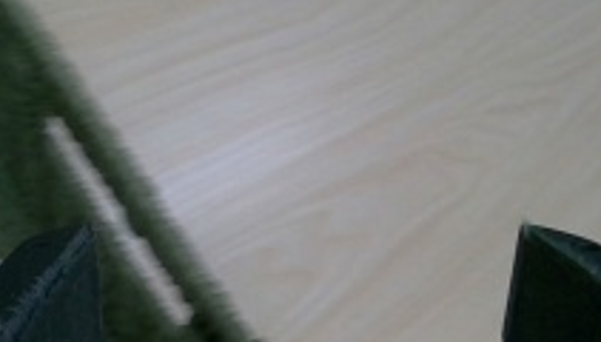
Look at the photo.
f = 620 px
The surface at (x=146, y=95) lies at roughly 0.32 meters from the camera.
The depth of the surface at (x=69, y=18) is 0.32 meters.
Between the surface at (x=383, y=340) and the surface at (x=158, y=1), the lens is nearest to the surface at (x=383, y=340).
From where the picture was taken, the surface at (x=9, y=289) is about 0.07 meters away.
Measured from the camera, the surface at (x=482, y=232) is 0.36 meters away.
